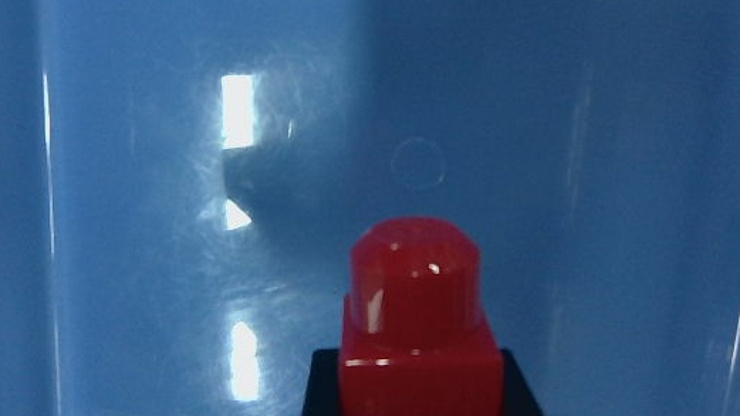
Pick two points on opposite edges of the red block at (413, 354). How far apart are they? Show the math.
Actual span ≈ 3.1 cm
Edge pixels: (340, 354), (499, 354)
Apparent span = 499 - 340 = 159 px
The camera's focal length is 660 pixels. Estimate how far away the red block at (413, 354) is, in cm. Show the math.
Depth = focal length * actual span / apparent span = 660 * 3.1 / 159 = 12.9 cm
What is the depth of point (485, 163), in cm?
19.3
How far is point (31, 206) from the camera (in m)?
0.185
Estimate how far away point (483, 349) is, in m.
0.129
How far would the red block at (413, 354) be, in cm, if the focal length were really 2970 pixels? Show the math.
Depth = focal length * actual span / apparent span = 2970 * 3.1 / 159 = 57.9 cm
